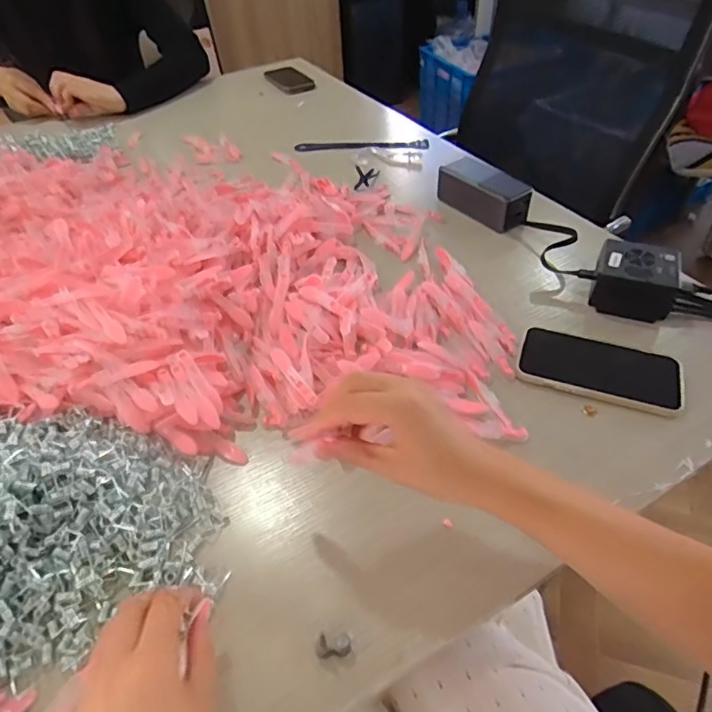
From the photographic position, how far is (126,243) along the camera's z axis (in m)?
0.56

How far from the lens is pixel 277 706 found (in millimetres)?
328

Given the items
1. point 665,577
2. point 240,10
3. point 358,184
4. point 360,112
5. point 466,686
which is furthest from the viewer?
point 240,10

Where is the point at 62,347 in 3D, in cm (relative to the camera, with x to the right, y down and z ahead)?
(-28.4, -0.8, 49.4)

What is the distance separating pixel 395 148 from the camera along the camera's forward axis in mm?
817

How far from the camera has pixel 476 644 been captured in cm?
38.8

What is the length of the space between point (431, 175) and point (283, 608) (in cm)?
63.3

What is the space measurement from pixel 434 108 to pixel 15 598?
7.455 ft

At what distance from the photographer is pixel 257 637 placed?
0.36m

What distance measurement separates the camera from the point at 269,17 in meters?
2.18

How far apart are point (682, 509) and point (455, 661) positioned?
108.3cm

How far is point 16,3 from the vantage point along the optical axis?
103.1 cm

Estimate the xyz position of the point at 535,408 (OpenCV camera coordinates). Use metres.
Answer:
(0.162, 0.048, 0.461)

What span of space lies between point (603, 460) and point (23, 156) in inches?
34.28

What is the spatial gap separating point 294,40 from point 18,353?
224.8cm

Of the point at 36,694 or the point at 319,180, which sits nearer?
the point at 36,694

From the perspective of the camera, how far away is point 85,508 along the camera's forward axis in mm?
401

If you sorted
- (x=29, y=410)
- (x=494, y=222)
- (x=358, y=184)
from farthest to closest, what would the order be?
(x=358, y=184), (x=494, y=222), (x=29, y=410)

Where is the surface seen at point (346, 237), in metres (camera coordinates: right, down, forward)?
(-0.012, -0.152, 0.653)

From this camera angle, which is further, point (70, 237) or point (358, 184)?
point (358, 184)

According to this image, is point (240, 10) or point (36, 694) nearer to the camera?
point (36, 694)

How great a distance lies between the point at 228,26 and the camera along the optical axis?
2156mm

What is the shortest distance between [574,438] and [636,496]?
66mm
